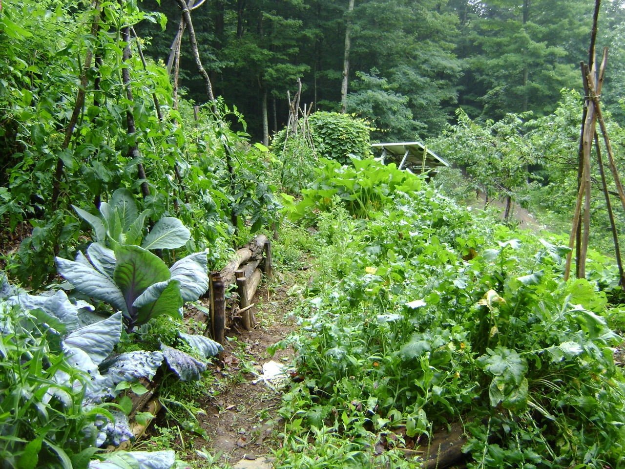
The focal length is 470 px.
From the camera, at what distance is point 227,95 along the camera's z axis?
24.1m

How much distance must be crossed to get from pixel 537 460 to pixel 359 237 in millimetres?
2591

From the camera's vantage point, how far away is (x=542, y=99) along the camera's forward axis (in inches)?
968

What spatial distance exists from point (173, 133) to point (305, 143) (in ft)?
18.7

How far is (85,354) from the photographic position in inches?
70.7

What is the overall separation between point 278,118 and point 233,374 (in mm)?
24896

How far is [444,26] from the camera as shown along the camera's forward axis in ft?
86.6

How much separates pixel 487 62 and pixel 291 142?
70.0ft

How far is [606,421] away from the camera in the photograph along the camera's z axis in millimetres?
2109

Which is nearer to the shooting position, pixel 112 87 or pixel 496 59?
pixel 112 87

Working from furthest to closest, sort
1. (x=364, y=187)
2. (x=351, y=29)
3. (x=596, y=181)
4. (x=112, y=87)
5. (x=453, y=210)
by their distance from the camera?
(x=351, y=29)
(x=596, y=181)
(x=364, y=187)
(x=453, y=210)
(x=112, y=87)

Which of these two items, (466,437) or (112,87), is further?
(112,87)

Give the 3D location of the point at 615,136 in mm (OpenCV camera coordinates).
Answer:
(6186, -1996, 9586)

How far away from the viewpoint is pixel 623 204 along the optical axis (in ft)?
10.9

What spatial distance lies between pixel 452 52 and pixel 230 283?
28.8 m

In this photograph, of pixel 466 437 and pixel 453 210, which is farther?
pixel 453 210

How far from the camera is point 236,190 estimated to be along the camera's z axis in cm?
414

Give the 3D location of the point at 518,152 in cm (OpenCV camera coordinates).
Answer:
(464, -184, 1058)

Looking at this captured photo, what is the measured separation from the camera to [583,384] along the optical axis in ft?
7.49

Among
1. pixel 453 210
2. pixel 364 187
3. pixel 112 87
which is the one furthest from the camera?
pixel 364 187

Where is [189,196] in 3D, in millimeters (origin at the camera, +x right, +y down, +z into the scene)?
(-872, -272, 3338)

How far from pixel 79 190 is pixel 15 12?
117cm

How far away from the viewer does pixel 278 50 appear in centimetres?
2402
